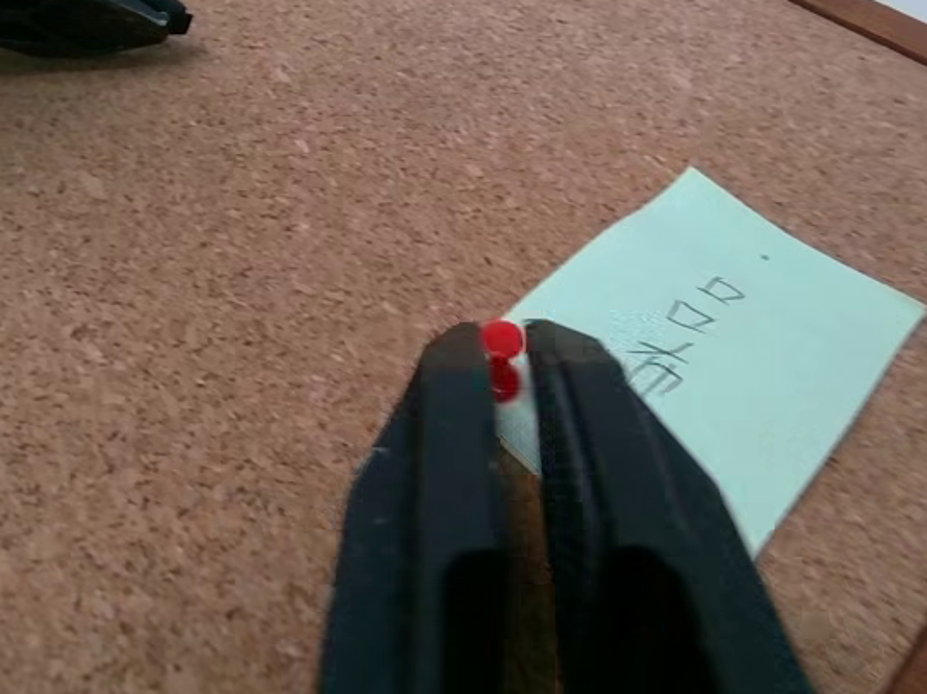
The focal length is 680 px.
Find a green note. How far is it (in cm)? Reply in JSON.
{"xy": [729, 369], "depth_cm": 11.1}
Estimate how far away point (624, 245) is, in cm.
12.8
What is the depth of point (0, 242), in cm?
11.9
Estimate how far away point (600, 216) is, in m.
0.134
